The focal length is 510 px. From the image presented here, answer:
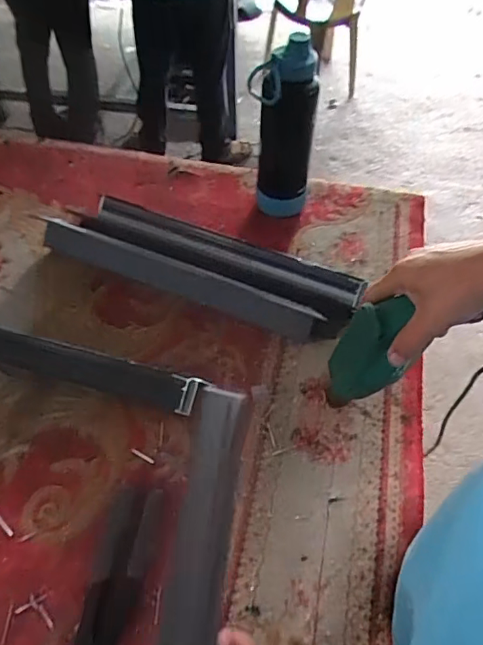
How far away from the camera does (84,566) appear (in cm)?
57.6

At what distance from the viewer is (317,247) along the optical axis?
2.934 feet

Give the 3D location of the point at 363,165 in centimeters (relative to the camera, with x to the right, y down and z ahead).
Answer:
(54.9, -70.5, 230.1)

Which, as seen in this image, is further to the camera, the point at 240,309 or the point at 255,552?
the point at 240,309

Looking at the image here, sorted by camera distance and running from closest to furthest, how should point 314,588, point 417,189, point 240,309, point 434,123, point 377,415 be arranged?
point 314,588, point 377,415, point 240,309, point 417,189, point 434,123

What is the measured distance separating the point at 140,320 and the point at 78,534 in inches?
12.79

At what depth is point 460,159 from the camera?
2.27 metres

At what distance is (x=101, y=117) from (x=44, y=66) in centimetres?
43.8

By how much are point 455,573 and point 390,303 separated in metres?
0.24

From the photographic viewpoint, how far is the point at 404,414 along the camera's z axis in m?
0.70

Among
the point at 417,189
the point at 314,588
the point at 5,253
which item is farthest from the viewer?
the point at 417,189

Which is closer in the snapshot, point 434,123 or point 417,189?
point 417,189

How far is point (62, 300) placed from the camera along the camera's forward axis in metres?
0.81

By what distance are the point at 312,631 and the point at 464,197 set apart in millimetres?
2027

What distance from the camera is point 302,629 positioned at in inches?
20.98

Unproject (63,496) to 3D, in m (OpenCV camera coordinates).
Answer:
(-0.219, 0.215, 0.632)

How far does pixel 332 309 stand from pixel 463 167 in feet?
6.01

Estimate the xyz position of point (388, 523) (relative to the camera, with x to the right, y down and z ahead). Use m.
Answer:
(0.169, 0.231, 0.592)

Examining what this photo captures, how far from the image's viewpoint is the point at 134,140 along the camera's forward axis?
244.5 cm

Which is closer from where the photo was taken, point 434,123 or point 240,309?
point 240,309

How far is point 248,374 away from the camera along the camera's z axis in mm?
743

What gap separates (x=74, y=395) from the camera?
71.6 cm

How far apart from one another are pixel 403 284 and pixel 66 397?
1.578ft
